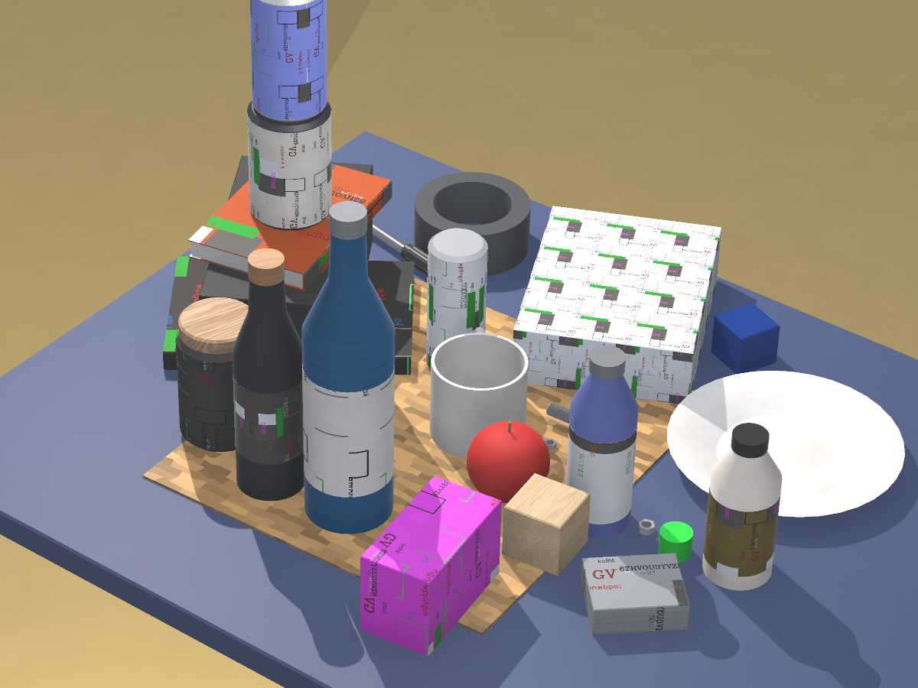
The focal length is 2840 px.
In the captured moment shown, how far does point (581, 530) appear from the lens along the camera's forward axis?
2.37 metres

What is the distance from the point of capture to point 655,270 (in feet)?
8.58

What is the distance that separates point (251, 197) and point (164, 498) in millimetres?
293

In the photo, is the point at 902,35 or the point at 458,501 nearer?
the point at 458,501

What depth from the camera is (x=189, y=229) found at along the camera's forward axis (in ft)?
13.65

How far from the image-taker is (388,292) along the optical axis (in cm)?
264.8

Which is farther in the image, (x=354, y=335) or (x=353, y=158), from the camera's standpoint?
(x=353, y=158)

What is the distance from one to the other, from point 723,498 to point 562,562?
15.0cm

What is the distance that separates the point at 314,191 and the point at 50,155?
187.3cm

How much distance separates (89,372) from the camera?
8.445ft

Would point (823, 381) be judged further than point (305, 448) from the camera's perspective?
Yes

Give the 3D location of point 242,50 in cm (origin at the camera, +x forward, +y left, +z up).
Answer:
(458.2, 35.0, 47.4)

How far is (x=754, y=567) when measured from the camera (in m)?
2.34

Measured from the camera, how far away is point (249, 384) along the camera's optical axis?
2.36 metres

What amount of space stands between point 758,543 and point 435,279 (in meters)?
0.40

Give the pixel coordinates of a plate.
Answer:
(807, 439)

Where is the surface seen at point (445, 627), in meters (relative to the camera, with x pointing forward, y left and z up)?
(2.287, 0.011, -0.229)

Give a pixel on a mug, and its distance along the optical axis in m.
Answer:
(475, 387), 2.535 m

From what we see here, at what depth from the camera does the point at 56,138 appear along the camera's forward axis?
4355 mm
